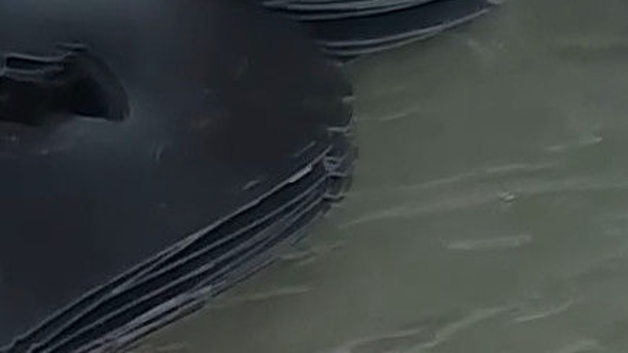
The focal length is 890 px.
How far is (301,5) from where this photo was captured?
56.5 cm

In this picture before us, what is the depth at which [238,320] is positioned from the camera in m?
0.436

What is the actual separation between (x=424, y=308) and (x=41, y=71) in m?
0.227

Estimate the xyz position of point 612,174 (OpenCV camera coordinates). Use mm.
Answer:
(176, -1, 556)

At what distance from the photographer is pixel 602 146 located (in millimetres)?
572

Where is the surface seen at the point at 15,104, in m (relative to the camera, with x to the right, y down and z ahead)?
(-0.149, -0.036, 0.428)

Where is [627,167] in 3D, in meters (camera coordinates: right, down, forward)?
(0.186, -0.006, 0.563)

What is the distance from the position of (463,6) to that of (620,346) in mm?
264

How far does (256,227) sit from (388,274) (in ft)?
0.322

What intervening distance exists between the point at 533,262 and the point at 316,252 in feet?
0.388

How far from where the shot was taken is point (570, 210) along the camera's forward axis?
1.729 feet

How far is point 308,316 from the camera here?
17.52 inches

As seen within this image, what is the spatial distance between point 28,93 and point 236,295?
0.479 feet

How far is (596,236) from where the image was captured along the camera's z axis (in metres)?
0.515

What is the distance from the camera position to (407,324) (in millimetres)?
451

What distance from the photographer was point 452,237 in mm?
499

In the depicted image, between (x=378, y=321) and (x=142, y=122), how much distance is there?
15.3 centimetres

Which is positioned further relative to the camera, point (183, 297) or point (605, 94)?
point (605, 94)

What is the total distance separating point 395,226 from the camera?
499 mm
